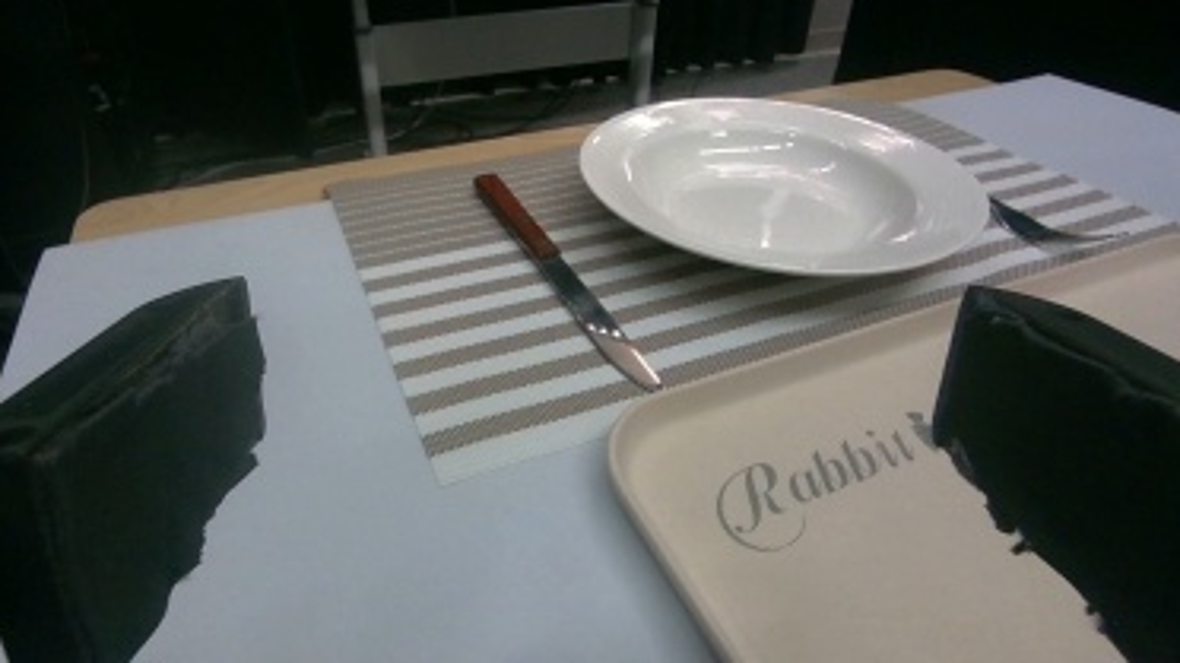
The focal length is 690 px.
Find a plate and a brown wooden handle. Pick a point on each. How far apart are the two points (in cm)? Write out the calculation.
Plate: pixel (791, 188), depth ≈ 41.8 cm
Brown wooden handle: pixel (493, 191), depth ≈ 41.0 cm
Gap in the image plane ≈ 18.1 cm
Depth gap = 41.8 - 41.0 = 0.8 cm
Distance = √(gap in the image plane² + depth gap²) = √(18.1² + 0.8²) = 18.1 cm
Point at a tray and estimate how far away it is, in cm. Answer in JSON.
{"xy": [829, 544], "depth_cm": 22.2}
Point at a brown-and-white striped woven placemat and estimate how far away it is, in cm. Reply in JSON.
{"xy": [512, 385], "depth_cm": 28.6}
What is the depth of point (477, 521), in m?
0.23
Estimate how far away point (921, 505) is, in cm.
23.4
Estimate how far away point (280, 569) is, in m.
0.22
